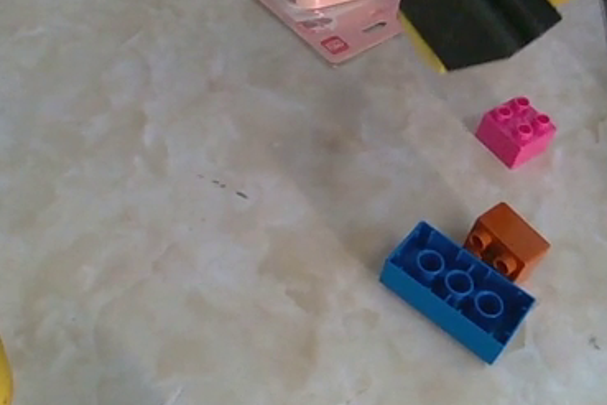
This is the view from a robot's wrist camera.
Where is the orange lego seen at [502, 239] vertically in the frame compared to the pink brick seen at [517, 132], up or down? down
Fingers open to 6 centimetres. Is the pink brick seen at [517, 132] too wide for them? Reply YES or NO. NO
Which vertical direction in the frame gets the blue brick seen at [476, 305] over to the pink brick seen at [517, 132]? up
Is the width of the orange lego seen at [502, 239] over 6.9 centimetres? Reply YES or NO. NO
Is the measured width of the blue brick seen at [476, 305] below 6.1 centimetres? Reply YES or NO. YES
